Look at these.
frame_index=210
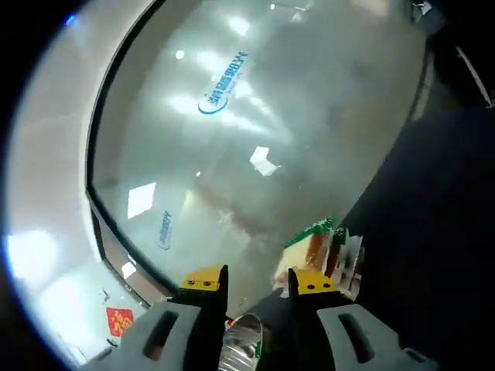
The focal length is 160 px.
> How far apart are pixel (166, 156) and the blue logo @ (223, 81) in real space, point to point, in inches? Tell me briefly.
About 13.3 inches.
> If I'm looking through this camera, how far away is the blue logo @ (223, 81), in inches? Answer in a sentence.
The depth is 17.0 inches.
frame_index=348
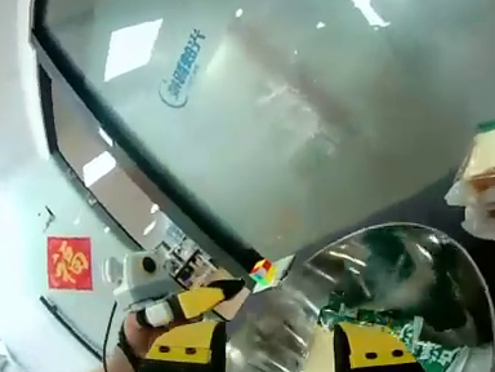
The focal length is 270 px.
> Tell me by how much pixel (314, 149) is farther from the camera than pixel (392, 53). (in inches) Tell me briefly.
7.5 inches behind.
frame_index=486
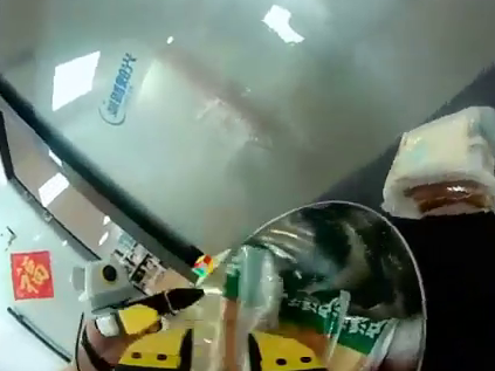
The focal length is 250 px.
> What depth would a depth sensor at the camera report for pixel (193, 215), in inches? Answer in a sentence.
It's roughly 29.6 inches from the lens.
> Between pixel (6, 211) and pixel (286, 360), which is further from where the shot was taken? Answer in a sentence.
It would be pixel (6, 211).
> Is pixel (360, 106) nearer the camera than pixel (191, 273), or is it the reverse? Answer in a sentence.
I'd say pixel (360, 106).
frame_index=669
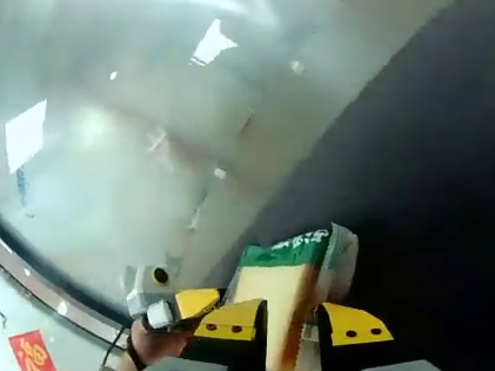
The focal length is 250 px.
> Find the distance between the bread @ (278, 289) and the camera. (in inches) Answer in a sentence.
It's 5.5 inches away.
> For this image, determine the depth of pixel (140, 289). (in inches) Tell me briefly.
Depth: 11.6 inches.
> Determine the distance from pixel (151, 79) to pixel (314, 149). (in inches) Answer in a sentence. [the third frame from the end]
I'd say 18.7 inches.
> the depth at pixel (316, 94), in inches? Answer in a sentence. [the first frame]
Its depth is about 15.1 inches.
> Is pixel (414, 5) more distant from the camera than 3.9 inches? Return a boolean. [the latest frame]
True
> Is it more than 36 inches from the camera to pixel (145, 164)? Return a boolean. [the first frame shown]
False
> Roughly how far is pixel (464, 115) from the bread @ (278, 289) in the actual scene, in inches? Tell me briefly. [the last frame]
Estimated: 6.3 inches.
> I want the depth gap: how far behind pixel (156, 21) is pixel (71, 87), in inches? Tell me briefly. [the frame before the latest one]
6.7 inches farther.
